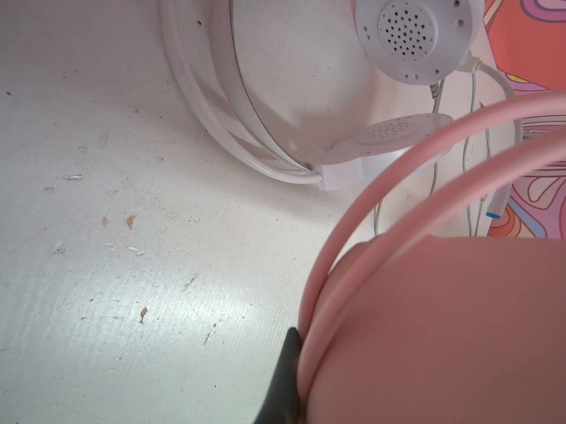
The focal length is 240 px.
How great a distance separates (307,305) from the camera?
0.257ft

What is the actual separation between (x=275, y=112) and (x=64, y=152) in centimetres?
13.3

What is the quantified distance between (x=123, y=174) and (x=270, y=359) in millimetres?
215

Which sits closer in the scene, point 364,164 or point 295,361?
point 295,361

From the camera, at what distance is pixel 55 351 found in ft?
0.510

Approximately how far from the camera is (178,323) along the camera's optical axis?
0.632 feet

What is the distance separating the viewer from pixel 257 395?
0.258 metres

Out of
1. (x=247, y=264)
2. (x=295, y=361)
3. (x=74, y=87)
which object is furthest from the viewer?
(x=247, y=264)

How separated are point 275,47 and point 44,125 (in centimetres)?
14.8

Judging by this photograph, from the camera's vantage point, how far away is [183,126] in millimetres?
163

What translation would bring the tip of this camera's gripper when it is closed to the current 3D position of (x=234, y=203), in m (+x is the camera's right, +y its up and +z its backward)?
(-0.045, 0.056, -0.100)

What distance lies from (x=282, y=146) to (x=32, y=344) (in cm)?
19.7

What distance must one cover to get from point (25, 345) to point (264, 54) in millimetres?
225

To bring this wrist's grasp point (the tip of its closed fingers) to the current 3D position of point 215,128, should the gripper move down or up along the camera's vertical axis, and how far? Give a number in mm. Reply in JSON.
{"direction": "up", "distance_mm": 101}

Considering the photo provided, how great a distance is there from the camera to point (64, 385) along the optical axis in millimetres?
162

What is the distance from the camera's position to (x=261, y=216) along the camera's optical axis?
0.211m

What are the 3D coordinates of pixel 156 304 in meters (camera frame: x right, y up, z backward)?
(-0.090, -0.062, -0.180)

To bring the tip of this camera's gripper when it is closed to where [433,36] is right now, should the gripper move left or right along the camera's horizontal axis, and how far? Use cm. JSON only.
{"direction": "right", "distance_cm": 10.9}

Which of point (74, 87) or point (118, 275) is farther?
point (118, 275)

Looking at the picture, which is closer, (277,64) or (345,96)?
(277,64)

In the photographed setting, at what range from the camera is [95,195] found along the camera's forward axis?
0.485 ft

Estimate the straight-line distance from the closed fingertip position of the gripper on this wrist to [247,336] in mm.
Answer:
157

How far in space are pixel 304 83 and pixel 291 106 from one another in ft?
0.076

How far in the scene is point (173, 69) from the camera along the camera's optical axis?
0.495ft

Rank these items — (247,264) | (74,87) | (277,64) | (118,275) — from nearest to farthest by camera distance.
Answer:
(74,87), (118,275), (277,64), (247,264)

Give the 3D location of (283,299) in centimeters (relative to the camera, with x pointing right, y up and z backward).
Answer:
(0.2, -8.4, -24.8)

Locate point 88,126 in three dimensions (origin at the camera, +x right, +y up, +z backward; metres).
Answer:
(-0.105, 0.044, -0.139)
